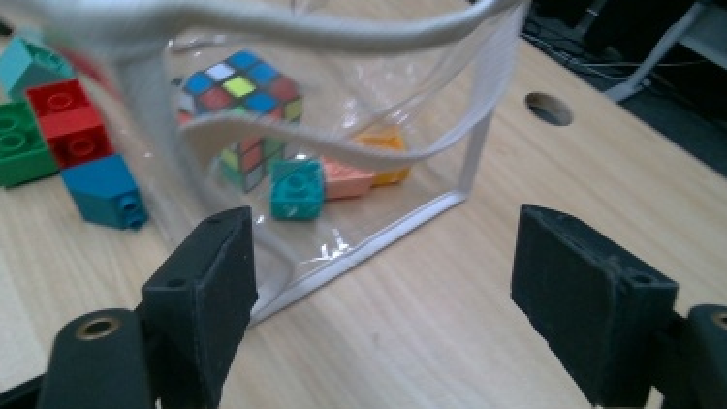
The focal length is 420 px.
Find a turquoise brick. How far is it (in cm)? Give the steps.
Pixel: (30, 66)
Edge pixels: (19, 37), (39, 83)
Size in the image = √((39 - 19)² + (83 - 37)²) = 50 px
Actual size ≈ 3.2 cm
Depth = focal length × actual size / size in the image = 420 × 3.2 / 50 = 26.9 cm
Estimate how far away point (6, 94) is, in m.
0.29
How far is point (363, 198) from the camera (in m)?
0.30
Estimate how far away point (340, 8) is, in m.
0.45
